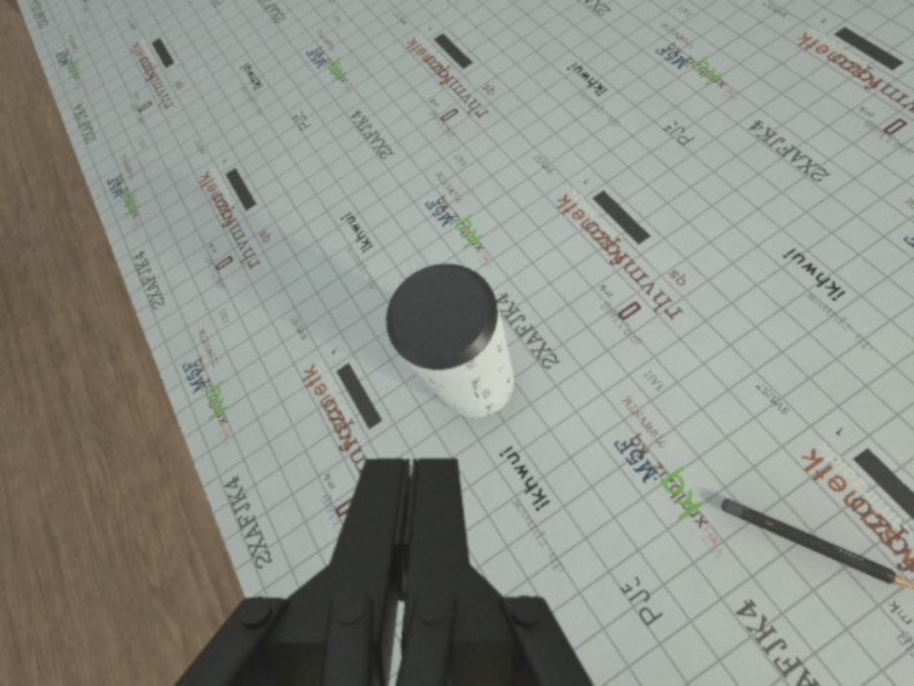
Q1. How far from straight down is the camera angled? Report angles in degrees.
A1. 21

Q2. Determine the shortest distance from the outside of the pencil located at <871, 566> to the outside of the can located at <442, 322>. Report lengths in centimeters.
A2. 14.4

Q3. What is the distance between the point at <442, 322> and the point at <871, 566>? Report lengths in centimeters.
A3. 27.4

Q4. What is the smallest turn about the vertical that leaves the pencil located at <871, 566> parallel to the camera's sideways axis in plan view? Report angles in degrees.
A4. 26

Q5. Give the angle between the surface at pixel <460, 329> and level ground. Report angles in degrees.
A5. 0

